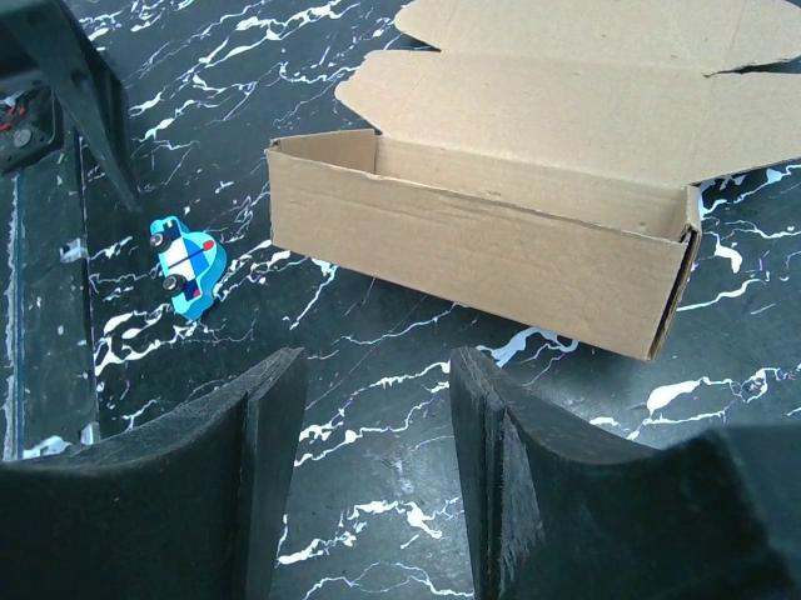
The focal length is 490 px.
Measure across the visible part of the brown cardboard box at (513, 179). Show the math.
Physical size: about 20.8 cm
Endpoints: (270, 179), (706, 179)
Apparent size = 706 - 270 = 436 px
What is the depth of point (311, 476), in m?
0.278
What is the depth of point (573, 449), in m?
0.067
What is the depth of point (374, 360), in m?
0.288
